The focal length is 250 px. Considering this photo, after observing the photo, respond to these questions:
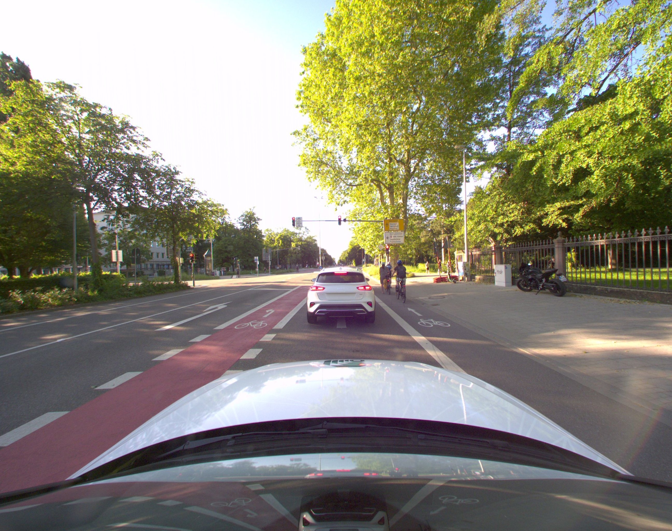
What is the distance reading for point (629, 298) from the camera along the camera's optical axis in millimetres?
7248

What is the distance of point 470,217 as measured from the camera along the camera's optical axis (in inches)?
685

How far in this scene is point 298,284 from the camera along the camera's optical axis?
20.2m

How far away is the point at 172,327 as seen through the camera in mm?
6597

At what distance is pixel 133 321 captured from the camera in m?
7.47

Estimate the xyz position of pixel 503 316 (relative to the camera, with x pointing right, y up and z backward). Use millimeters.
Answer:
(4334, -1393, -6704)

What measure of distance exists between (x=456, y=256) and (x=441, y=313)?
12.1 m

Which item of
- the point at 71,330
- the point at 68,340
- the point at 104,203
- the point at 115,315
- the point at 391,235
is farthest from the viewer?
the point at 391,235

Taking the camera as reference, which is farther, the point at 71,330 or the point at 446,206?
the point at 446,206

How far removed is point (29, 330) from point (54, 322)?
1367 millimetres

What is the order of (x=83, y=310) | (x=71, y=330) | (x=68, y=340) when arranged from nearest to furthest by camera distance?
(x=68, y=340)
(x=71, y=330)
(x=83, y=310)

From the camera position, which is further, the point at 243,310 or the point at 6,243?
the point at 6,243

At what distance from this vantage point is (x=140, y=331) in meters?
6.14

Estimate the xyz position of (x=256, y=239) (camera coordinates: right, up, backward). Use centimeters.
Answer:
(-2150, 614, -6416)

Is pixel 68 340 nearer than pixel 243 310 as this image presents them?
Yes

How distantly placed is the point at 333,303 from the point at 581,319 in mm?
5737

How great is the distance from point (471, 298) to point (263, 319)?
7725 mm

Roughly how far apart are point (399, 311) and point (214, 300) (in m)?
8.58

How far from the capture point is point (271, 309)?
8.83 meters

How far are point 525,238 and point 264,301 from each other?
1315 inches

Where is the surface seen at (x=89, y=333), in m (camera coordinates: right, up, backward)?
(-6.16, -1.68, -6.17)

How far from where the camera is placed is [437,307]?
28.9 feet

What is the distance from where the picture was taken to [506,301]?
8.57 meters
